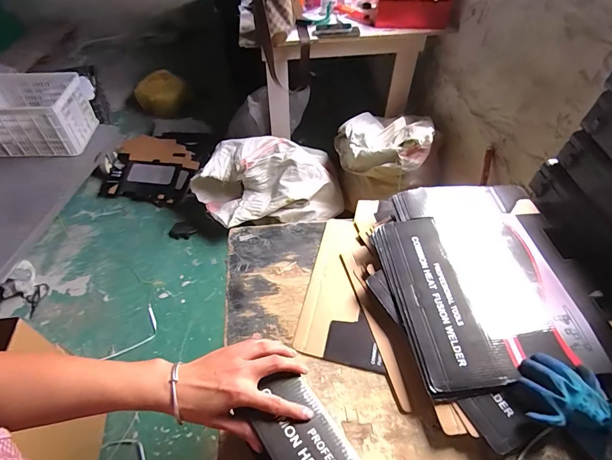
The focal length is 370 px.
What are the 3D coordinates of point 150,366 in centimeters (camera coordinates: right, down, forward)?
(-18.1, 15.8, 40.8)

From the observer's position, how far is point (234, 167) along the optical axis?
5.408 feet

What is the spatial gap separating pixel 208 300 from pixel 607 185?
1368mm

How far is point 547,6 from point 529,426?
112.7 centimetres

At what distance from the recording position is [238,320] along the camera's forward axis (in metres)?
0.699

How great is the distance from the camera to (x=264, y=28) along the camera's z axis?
1510 millimetres

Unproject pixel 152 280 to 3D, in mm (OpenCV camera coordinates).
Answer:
(-723, 238, 1664)

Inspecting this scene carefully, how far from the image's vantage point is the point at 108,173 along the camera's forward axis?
204.9 cm

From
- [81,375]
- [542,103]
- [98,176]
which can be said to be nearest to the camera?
[81,375]

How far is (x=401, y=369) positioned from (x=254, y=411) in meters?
0.314

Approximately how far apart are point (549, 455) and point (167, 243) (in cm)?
166.3

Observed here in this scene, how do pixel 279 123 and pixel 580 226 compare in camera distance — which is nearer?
pixel 580 226

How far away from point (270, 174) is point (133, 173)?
0.893 m

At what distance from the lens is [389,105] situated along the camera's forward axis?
1.872 metres

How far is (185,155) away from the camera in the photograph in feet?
6.870

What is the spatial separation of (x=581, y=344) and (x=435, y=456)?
30.4 centimetres

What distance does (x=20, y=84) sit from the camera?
186.6 centimetres

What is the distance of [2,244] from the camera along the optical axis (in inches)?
63.38

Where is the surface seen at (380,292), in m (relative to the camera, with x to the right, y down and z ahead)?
(0.140, 0.120, 0.698)

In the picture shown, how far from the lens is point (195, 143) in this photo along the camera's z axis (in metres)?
2.135

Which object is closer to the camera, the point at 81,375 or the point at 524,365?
the point at 81,375

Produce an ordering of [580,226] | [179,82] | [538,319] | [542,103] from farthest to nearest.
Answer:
[179,82] > [542,103] > [580,226] > [538,319]

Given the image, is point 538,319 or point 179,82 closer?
point 538,319
